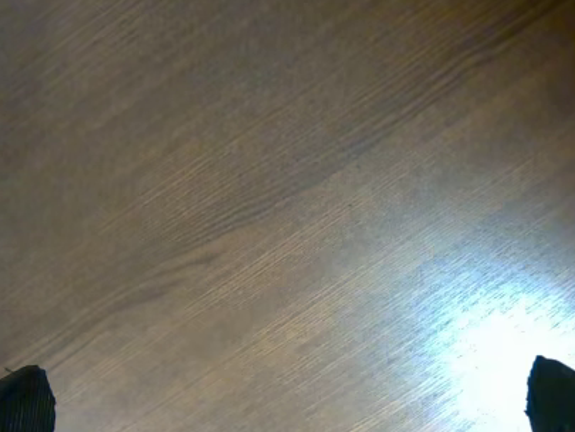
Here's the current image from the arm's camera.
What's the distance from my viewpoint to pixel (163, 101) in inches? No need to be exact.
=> About 14 inches from the camera.
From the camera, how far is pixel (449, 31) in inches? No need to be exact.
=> Its depth is about 14 inches.
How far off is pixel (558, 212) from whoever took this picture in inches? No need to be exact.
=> The camera is 15 inches from pixel (558, 212).
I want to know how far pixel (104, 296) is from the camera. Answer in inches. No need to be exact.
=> About 14 inches from the camera.
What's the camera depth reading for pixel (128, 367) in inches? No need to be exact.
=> Approximately 14 inches.
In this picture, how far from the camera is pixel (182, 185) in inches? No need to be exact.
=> Roughly 14 inches.
